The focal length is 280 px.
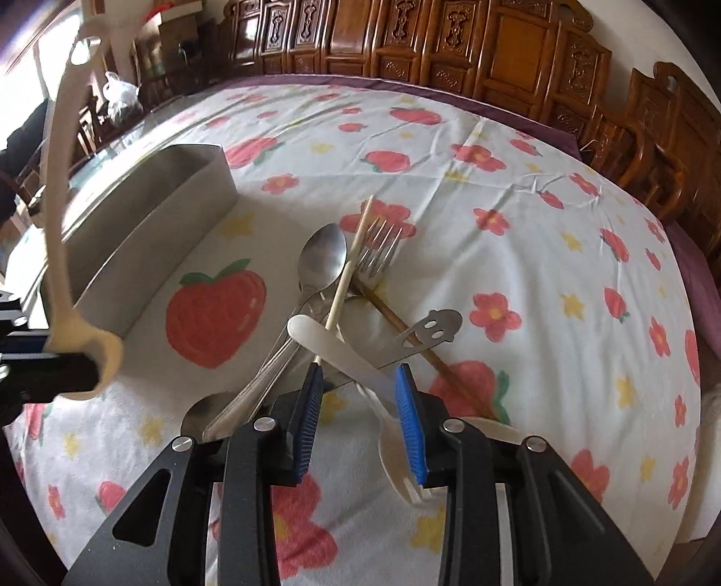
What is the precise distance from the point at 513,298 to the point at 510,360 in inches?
1.86

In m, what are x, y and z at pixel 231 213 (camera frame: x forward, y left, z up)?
(0.222, 0.114, 0.081)

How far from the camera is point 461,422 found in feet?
0.25

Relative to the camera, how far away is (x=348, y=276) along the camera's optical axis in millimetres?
168

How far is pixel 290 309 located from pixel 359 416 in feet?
0.25

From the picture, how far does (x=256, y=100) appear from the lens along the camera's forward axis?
42.3 cm

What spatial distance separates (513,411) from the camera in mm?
133

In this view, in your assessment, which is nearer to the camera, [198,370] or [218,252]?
[198,370]

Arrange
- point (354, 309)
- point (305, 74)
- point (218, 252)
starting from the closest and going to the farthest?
point (354, 309) → point (218, 252) → point (305, 74)

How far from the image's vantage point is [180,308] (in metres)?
0.17

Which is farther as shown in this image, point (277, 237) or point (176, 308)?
point (277, 237)

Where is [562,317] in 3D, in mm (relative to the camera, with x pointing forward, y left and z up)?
(164, -149, -9)

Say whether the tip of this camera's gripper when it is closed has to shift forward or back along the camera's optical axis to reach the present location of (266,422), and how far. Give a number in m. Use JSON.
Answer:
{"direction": "back", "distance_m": 0.052}

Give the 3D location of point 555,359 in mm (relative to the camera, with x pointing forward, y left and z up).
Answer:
(147, -130, -37)

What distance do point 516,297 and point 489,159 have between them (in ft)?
0.67

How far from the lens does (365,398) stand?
139 mm

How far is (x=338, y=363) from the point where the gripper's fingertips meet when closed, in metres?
0.01

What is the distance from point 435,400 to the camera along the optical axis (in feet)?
0.32

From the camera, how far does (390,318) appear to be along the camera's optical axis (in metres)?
0.17

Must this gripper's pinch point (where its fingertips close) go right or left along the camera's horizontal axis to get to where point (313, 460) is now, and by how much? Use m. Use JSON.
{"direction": "left", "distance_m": 0.024}

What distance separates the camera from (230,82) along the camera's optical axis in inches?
41.97

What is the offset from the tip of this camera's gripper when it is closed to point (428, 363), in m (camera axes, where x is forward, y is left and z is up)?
(0.021, -0.038, 0.003)

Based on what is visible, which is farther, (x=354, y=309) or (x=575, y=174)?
(x=575, y=174)

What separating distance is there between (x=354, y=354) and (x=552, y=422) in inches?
5.03

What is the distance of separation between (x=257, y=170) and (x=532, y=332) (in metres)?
0.30

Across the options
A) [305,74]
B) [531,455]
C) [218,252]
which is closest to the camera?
[531,455]

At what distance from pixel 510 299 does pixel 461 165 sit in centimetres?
17.4
